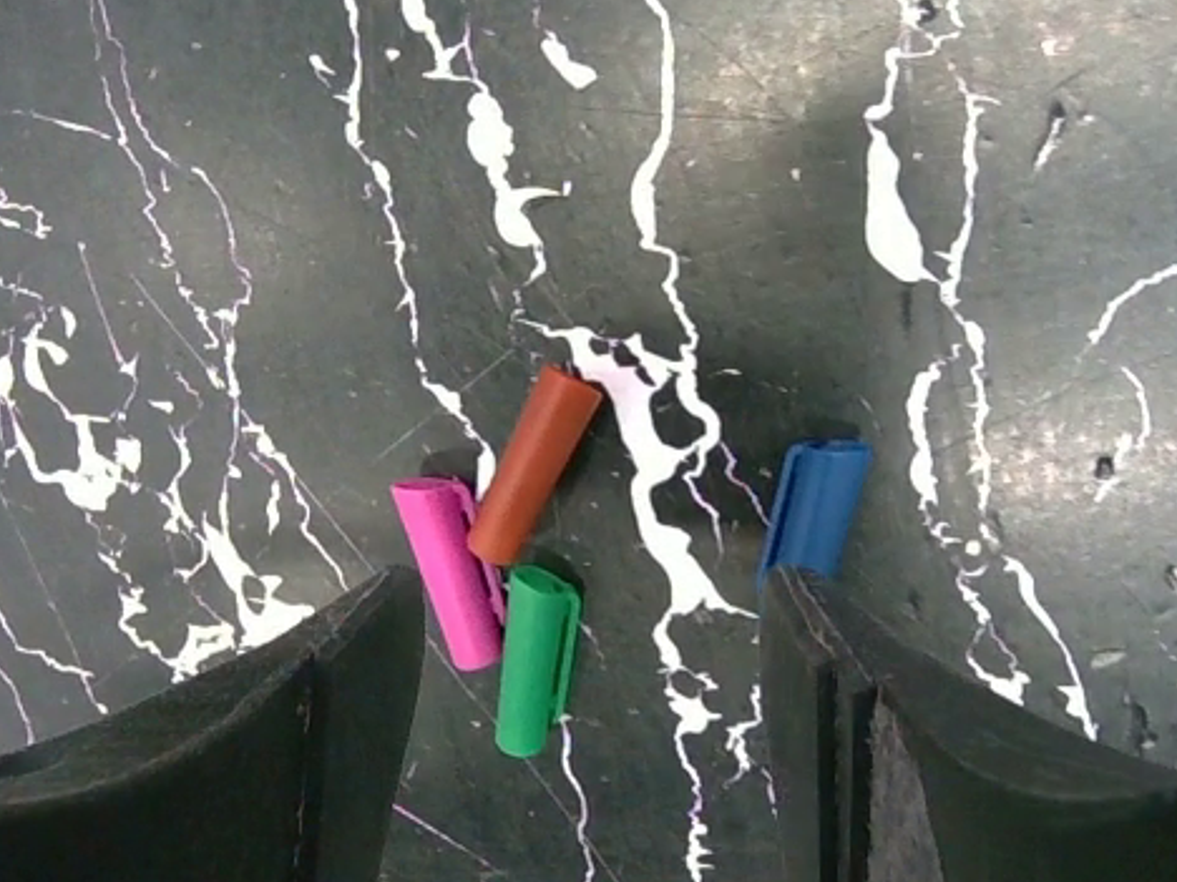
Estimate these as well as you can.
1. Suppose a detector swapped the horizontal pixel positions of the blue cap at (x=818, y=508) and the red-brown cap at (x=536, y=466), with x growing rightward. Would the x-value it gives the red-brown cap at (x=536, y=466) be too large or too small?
Too large.
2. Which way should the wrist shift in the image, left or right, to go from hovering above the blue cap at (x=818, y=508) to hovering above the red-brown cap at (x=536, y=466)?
Left.
